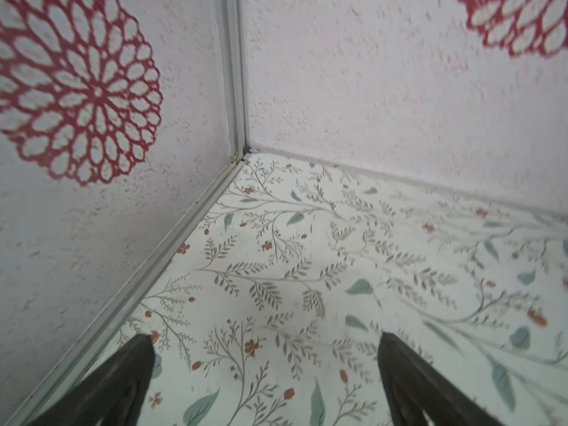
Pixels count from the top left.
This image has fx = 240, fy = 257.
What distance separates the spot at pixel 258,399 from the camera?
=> About 201 millimetres
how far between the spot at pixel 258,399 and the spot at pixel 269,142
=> About 405 millimetres
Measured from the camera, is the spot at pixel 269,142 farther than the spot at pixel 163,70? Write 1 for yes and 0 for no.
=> 1
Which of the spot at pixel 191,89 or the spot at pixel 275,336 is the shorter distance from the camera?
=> The spot at pixel 275,336
